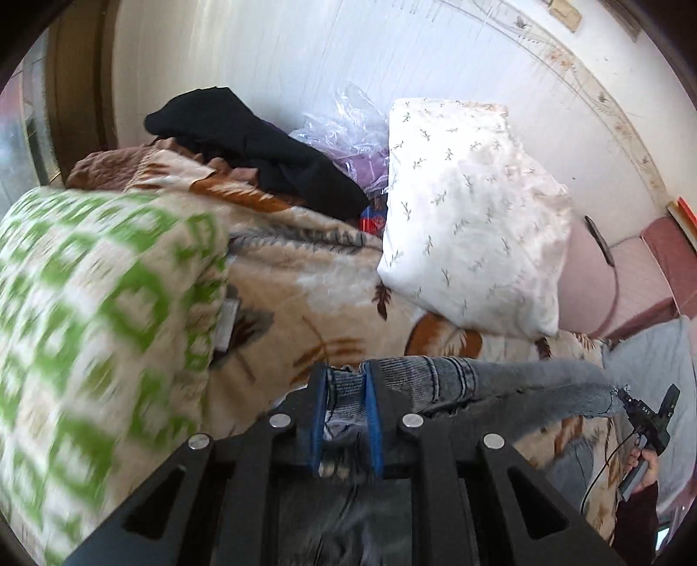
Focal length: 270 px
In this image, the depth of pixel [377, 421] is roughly 76 mm.
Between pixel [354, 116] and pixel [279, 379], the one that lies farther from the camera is pixel [354, 116].
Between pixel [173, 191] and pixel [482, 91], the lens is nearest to pixel [173, 191].
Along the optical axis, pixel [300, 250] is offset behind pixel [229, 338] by 71 mm.
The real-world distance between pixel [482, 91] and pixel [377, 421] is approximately 685 mm.
